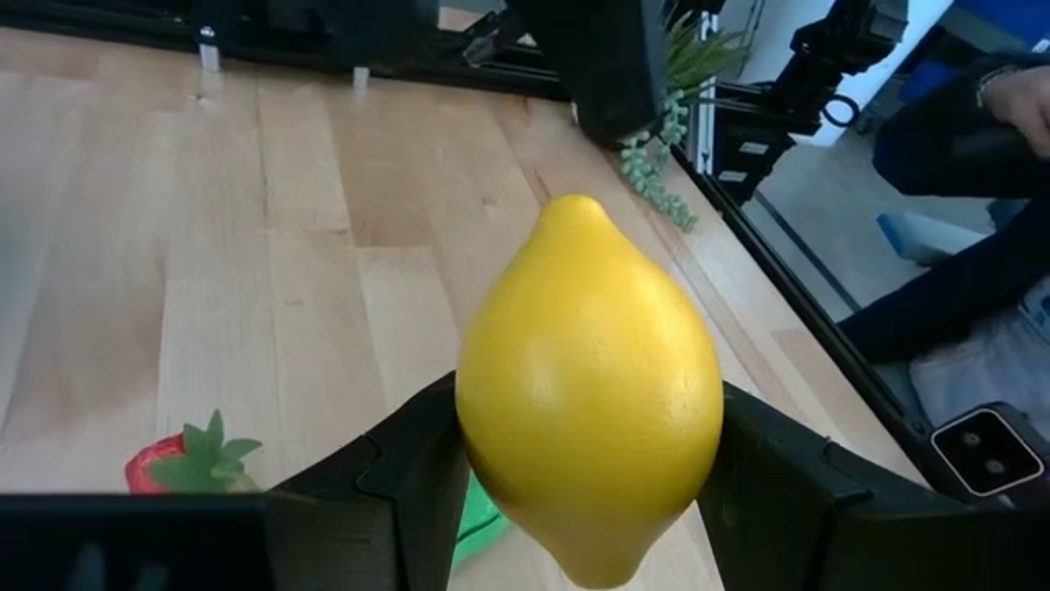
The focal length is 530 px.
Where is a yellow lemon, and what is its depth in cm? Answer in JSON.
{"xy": [588, 383], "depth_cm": 7.4}
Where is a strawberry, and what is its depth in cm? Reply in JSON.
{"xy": [191, 462], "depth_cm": 18.3}
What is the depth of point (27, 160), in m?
0.280
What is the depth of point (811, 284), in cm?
205.8
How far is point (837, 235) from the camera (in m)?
2.418
